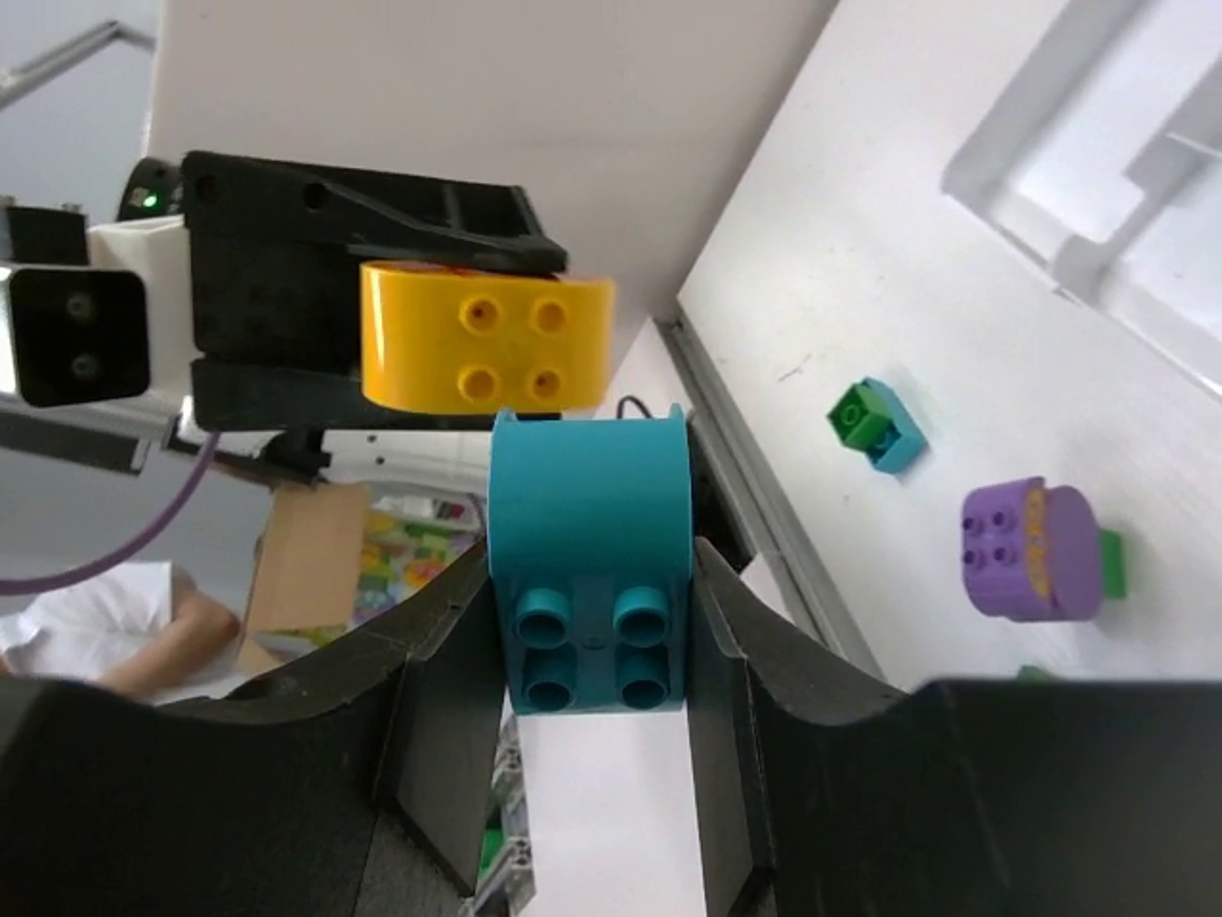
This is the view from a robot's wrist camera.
Question: In the real world, how wide is the green brick located at (860, 419), in cm? No need to be exact.
Answer: Roughly 4 cm.

Question: What size is the yellow lego along its longest edge, in cm? No need to be exact.
Answer: I make the yellow lego about 6 cm.

Question: Wider than 1 cm? I mean the yellow lego. (Y/N)
Answer: Y

